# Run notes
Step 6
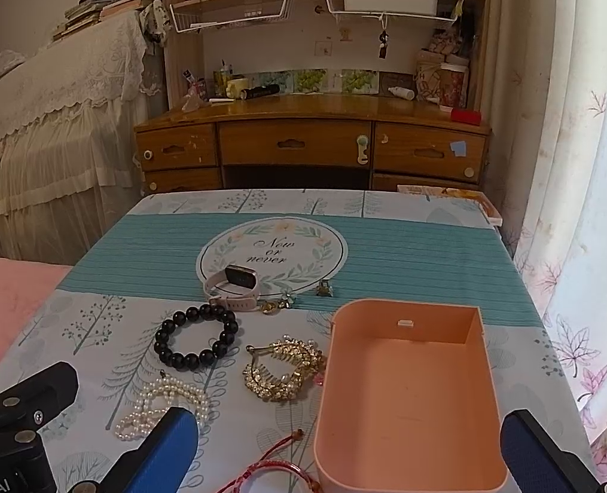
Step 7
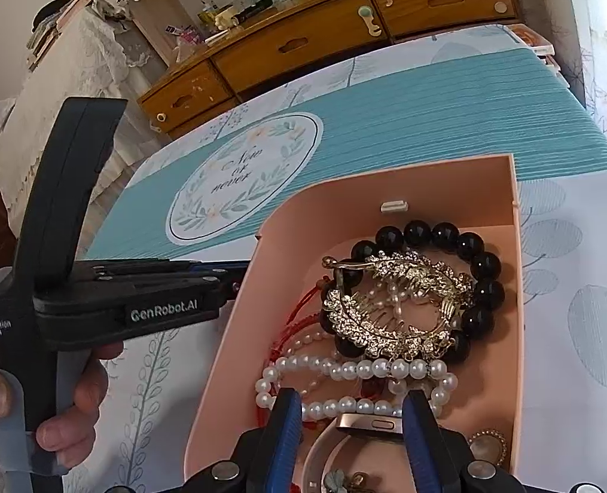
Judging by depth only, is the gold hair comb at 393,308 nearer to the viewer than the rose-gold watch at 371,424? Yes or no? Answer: No
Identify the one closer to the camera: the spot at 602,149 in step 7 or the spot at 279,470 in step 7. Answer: The spot at 279,470 in step 7 is closer.
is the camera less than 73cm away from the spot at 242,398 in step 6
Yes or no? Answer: Yes
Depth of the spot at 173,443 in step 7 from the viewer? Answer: Maybe 19.8cm.
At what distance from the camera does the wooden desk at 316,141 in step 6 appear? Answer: 109.7cm or so.
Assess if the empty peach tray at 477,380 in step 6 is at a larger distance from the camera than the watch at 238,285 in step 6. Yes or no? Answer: No
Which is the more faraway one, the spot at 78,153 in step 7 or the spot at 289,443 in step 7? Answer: The spot at 78,153 in step 7 lies farther out.
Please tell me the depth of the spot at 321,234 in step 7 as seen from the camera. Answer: The spot at 321,234 in step 7 sits about 21.9cm away.
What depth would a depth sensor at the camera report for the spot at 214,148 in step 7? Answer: That's 48.6cm.
